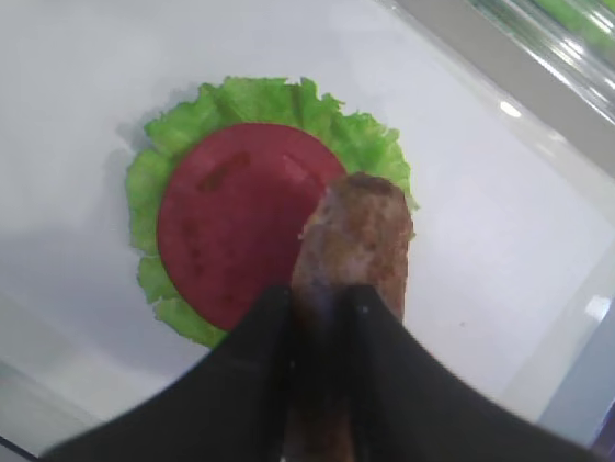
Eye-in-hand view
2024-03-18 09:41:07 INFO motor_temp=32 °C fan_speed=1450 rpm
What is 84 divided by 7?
12
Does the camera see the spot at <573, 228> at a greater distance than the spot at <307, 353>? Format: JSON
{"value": true}
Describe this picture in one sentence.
A dark, blurry gripper is at a brown piece of food beside a round red slice on a ruffled green leaf, all on a pale surface.
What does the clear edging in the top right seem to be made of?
Clear plastic or glass
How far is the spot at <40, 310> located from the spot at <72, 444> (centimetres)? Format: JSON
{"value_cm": 18.5}
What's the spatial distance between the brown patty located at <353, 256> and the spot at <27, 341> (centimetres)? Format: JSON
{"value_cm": 16.8}
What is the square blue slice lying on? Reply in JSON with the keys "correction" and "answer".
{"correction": "The slice is round and red, not square and blue.", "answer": "a green leaf with ruffled edges"}
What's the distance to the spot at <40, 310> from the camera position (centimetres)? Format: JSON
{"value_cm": 22.4}
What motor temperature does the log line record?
The log line records a motor temperature of 32 °C.
